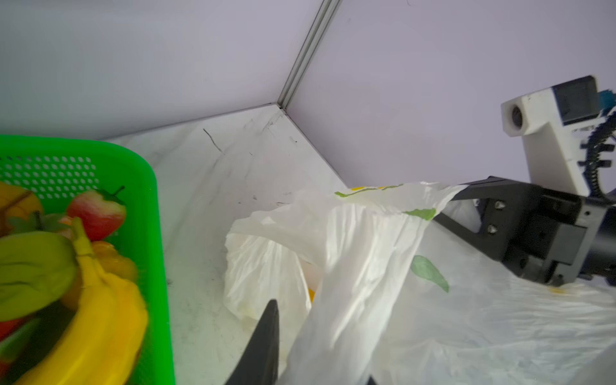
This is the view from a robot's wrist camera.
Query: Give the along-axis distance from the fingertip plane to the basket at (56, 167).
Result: Still 195 millimeters.
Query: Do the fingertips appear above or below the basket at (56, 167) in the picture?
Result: In the picture, the fingertips are below the basket at (56, 167).
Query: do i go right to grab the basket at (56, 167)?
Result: No
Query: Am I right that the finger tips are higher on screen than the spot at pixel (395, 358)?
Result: Yes.
